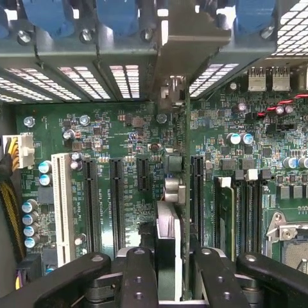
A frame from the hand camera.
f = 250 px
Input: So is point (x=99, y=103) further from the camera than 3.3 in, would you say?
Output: Yes.
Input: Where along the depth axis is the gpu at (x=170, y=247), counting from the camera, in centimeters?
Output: 12.0 cm.
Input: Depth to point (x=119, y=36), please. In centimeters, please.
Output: 8.4 cm.
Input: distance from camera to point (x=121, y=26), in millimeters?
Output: 79 mm.
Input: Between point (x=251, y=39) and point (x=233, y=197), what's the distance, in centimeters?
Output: 10.9 cm.
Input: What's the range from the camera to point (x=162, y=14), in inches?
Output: 3.3 in.
